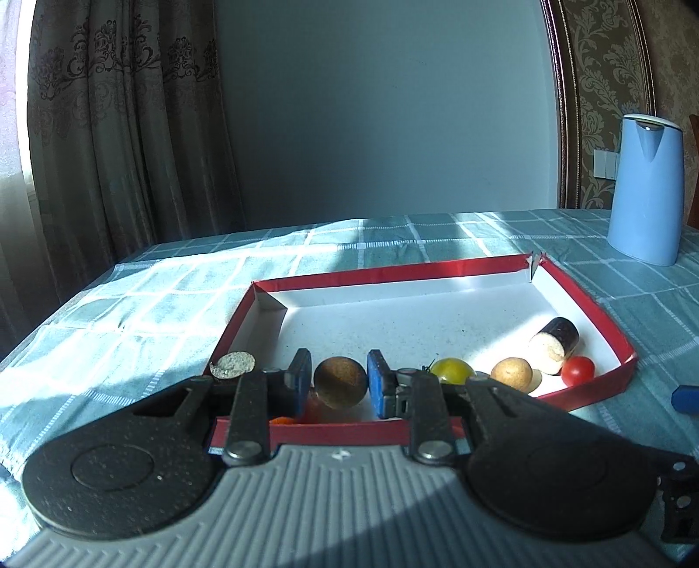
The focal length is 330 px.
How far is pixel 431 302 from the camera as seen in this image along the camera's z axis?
32.1cm

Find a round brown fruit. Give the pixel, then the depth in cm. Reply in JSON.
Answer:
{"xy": [340, 381], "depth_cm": 13.6}

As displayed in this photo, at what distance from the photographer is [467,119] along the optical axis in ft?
3.097

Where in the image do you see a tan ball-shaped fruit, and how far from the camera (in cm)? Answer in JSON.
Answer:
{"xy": [511, 374], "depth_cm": 18.9}

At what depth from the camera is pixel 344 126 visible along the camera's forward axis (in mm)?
1082

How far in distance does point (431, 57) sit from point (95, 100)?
104.8 cm

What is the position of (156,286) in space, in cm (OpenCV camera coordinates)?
(-27.9, 1.5, 43.8)

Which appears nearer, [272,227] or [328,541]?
[328,541]

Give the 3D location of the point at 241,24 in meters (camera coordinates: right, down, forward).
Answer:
(-0.403, -1.030, 0.988)

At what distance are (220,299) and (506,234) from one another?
44.2 cm

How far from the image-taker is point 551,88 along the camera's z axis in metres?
0.745

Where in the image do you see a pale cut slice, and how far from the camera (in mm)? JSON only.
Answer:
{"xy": [233, 365], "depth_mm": 220}

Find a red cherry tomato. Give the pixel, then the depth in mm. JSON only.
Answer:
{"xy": [578, 370], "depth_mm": 177}

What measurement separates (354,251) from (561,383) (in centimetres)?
33.8

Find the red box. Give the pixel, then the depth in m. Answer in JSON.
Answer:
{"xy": [603, 323], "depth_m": 0.206}

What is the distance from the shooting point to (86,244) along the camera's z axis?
28.56 inches

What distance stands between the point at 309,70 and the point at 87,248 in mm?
962

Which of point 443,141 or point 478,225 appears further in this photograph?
point 443,141

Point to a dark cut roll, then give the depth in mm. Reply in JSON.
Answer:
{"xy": [555, 345], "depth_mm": 197}

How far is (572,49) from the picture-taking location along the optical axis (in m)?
0.617

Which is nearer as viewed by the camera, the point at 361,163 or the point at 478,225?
the point at 478,225

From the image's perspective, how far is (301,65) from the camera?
1021mm

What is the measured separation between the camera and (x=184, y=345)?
0.296 metres
